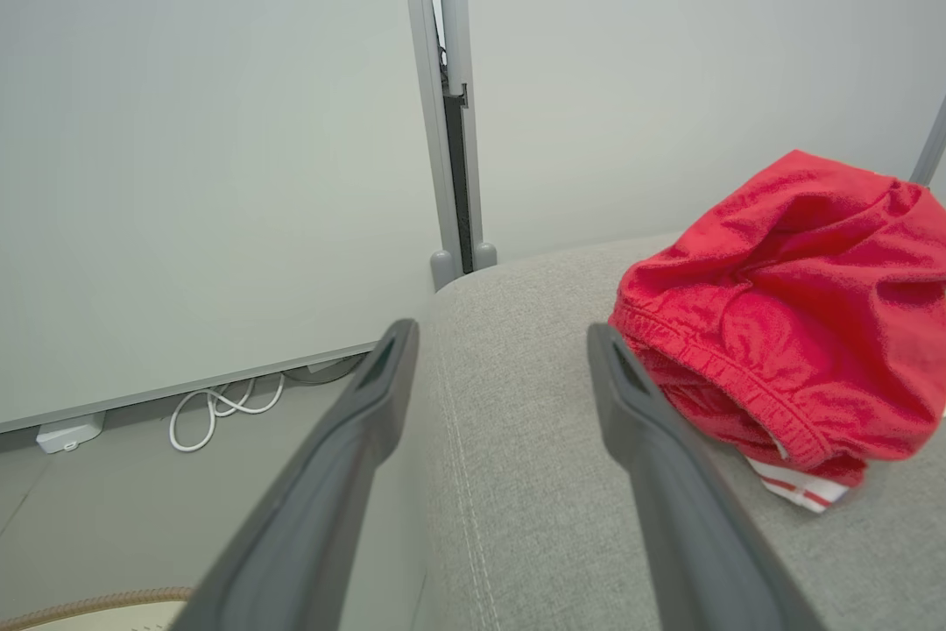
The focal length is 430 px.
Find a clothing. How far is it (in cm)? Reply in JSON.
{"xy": [790, 315], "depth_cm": 22.5}
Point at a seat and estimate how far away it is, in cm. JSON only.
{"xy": [518, 491], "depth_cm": 24.5}
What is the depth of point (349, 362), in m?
0.88
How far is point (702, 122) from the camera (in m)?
0.75
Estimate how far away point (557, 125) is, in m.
0.68
